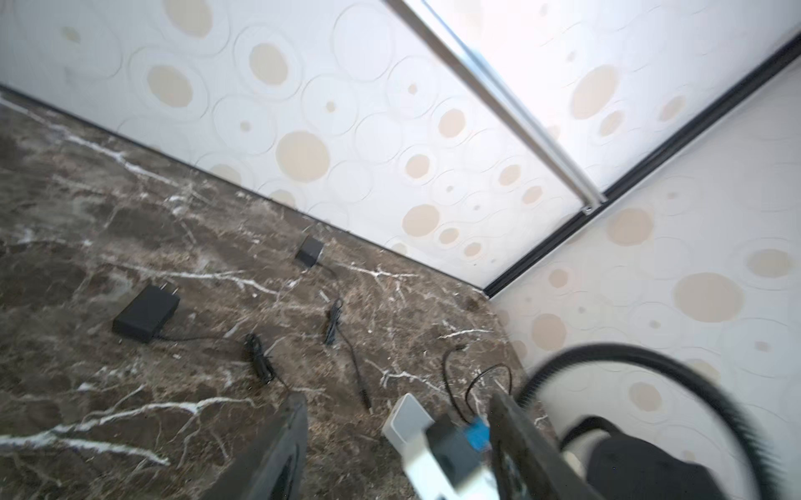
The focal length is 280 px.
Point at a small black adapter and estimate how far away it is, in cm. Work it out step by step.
Pixel: (140, 321)
Edge pixels: (132, 301), (160, 329)
Size in pixels = √((160 − 132)² + (329 − 301)²) = 40 px
Real size ≈ 4.1 cm
Depth = focal length × real size / size in pixels = 280 × 4.1 / 40 = 28.7 cm
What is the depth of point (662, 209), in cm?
72.4
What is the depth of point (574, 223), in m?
0.862
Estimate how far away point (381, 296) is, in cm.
60.5
